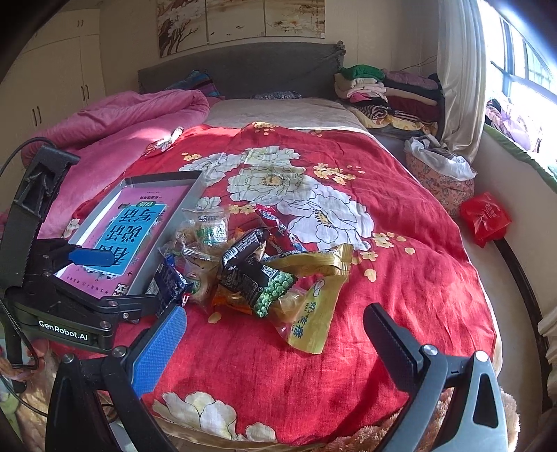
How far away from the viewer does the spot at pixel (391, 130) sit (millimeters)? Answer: 1265 millimeters.
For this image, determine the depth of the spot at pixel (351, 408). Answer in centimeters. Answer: 14.4 centimeters.
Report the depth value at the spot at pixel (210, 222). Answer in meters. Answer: 0.252 meters.
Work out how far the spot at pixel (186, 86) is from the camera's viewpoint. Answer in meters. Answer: 1.509 meters.
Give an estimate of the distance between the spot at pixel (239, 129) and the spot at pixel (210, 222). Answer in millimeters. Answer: 604 millimeters.
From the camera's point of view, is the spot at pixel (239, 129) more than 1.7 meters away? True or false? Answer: False.
